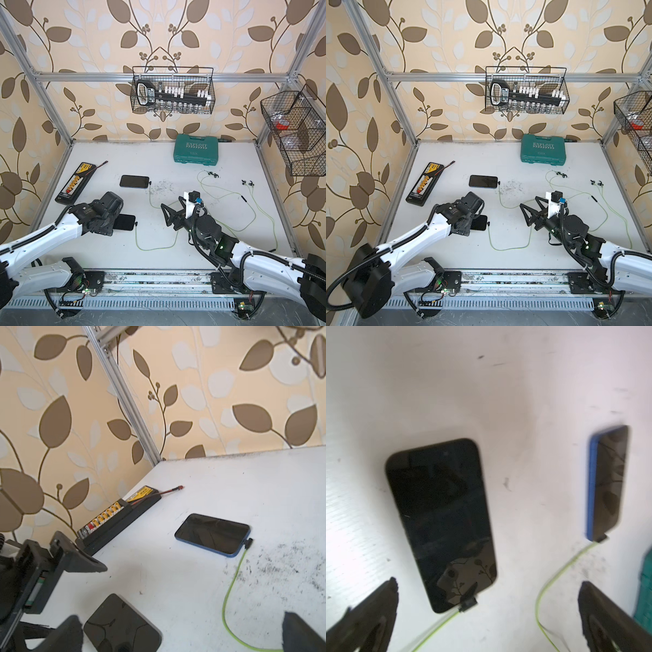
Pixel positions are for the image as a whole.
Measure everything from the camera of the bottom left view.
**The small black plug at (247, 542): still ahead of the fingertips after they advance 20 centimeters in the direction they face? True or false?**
true

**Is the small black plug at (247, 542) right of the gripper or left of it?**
right

